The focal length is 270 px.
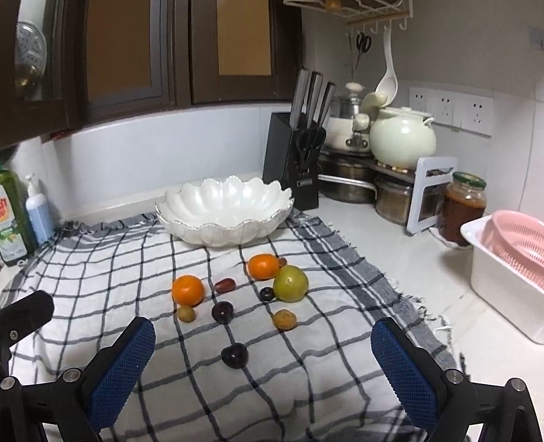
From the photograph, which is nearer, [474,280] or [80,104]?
[474,280]

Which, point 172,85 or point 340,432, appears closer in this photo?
point 340,432

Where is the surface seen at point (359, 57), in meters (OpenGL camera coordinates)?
(0.246, 0.460, -0.619)

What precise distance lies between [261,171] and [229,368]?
1.964 feet

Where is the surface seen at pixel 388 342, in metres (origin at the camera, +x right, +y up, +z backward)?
(0.047, -0.047, -0.091)

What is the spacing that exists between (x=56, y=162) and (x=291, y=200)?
57.8 centimetres

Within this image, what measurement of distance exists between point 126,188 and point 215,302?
1.441 feet

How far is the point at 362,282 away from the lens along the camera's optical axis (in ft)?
1.265

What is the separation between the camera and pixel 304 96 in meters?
0.495

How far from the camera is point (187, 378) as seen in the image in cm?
23.6

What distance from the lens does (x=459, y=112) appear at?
49.2cm

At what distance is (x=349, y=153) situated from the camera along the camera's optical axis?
0.644 m

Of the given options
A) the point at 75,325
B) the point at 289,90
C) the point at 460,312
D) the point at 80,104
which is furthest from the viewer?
the point at 289,90

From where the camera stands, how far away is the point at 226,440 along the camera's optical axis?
17.7 centimetres

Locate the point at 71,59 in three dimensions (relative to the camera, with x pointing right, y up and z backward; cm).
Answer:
(-48.7, 41.6, -43.0)

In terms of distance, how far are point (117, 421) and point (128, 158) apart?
58.0 cm

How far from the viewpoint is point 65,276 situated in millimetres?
391

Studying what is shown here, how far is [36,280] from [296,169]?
2.027 feet

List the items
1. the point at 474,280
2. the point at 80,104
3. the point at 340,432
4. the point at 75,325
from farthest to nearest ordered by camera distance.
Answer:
the point at 80,104 → the point at 474,280 → the point at 75,325 → the point at 340,432

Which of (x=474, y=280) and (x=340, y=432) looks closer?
(x=340, y=432)

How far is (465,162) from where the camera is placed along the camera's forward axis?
1.694 feet

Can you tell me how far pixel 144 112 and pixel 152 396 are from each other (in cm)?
67.3

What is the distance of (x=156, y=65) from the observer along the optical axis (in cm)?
64.0
